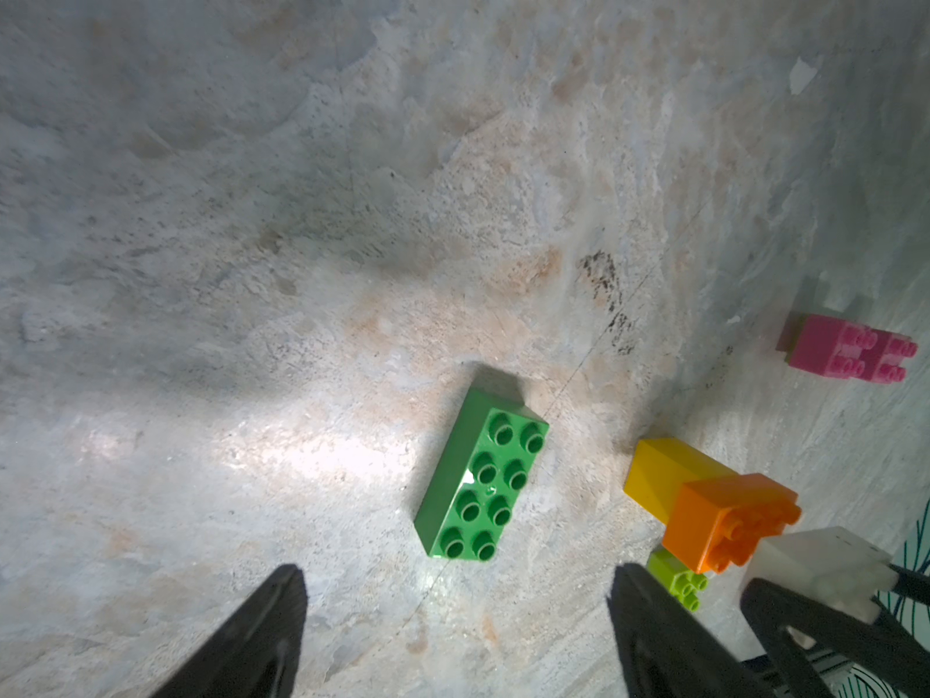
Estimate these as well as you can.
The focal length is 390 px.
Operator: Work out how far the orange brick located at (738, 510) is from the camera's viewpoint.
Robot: 171 mm
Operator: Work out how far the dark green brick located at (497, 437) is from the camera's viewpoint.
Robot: 153 mm
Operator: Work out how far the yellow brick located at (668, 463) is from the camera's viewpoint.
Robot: 205 mm
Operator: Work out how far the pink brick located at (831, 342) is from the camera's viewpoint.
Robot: 225 mm
